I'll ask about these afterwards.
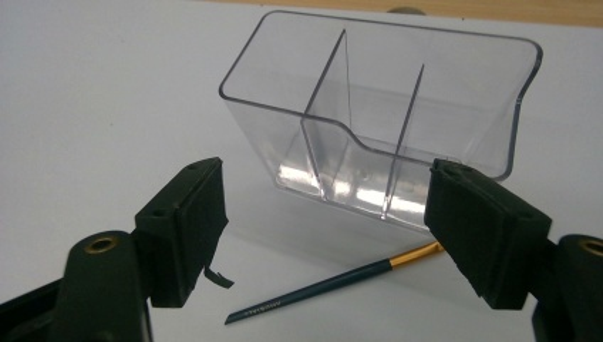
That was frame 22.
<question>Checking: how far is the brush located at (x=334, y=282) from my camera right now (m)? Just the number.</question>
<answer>0.190</answer>
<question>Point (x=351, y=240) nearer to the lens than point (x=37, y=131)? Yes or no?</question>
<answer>yes</answer>
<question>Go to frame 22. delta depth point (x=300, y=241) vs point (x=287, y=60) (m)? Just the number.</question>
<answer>0.030</answer>
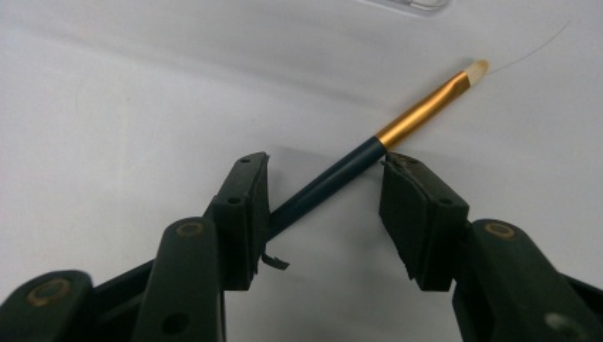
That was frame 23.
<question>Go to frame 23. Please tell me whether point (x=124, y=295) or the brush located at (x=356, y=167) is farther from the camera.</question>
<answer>brush located at (x=356, y=167)</answer>
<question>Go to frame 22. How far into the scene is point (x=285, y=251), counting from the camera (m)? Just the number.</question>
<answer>0.209</answer>
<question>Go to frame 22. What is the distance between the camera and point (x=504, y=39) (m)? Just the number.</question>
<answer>0.129</answer>
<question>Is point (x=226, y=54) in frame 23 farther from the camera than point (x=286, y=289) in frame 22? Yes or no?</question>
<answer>no</answer>
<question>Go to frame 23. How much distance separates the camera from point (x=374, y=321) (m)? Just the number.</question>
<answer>0.111</answer>
